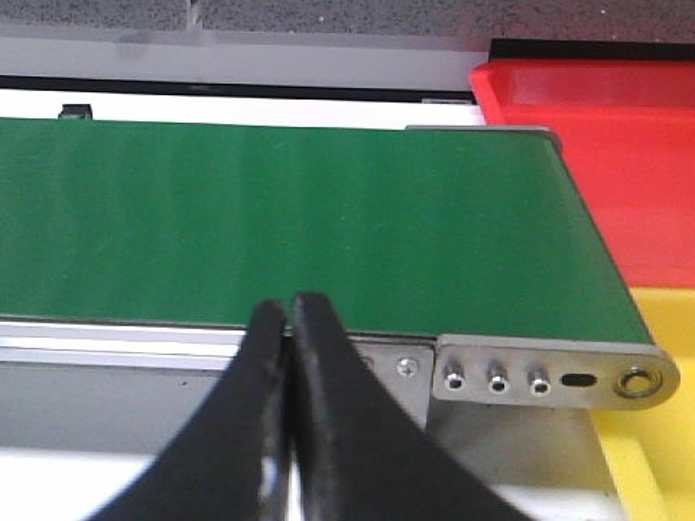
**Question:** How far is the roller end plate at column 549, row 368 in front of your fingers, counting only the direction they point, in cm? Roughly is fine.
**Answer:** About 10 cm

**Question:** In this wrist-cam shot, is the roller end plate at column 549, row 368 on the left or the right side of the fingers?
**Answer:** Right

